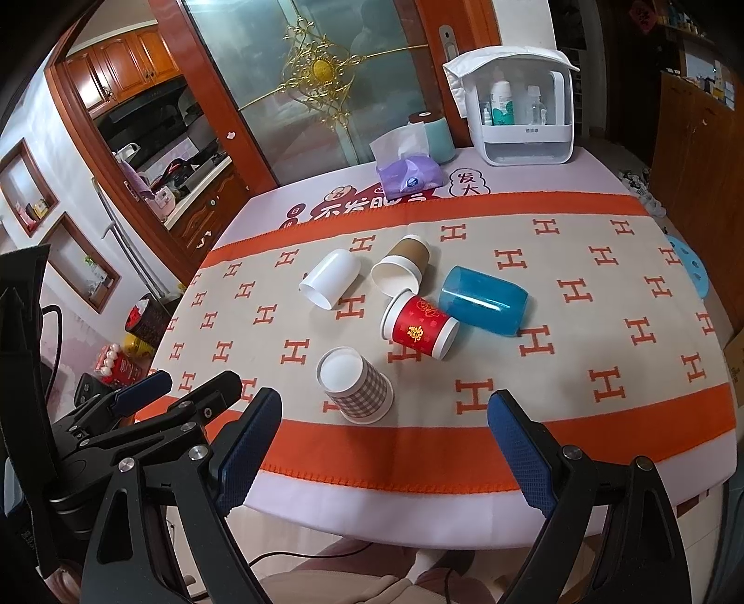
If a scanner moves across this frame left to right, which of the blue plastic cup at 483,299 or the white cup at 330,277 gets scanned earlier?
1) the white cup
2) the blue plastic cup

1

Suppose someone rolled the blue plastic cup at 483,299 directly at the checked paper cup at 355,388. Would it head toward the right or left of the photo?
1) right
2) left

2

